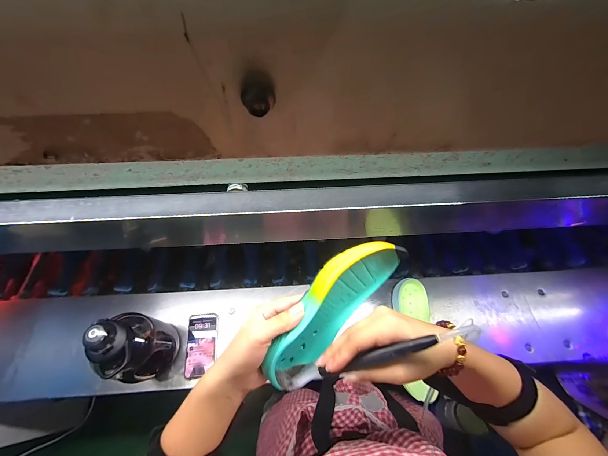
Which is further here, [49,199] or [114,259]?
[114,259]

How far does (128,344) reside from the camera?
19.72 inches

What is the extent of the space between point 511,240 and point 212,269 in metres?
1.021

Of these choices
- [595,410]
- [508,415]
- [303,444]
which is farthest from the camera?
[595,410]

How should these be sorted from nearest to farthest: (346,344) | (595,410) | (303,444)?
(346,344)
(303,444)
(595,410)

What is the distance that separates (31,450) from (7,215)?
4.244ft

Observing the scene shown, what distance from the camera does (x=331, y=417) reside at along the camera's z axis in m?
0.451

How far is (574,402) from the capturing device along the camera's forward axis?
29.24 inches

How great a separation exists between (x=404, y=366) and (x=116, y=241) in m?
0.626

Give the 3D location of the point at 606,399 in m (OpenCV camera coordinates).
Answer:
(0.875, 0.497, 0.750)

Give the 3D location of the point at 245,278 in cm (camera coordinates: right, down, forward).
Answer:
(-19.2, 16.4, 84.9)

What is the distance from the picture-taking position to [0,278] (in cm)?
83.4

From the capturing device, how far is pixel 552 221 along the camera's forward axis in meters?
0.798

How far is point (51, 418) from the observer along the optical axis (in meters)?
1.026

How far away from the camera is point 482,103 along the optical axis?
316mm

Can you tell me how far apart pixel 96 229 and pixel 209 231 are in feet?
1.024

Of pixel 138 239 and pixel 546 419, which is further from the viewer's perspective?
pixel 138 239

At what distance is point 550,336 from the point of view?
2.308 feet

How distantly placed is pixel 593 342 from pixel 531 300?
0.171m

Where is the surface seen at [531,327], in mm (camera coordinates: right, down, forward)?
(631, 275, 717)

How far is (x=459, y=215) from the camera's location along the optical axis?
36.35 inches

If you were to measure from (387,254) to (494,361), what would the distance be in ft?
0.527

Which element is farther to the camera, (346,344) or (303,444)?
(303,444)
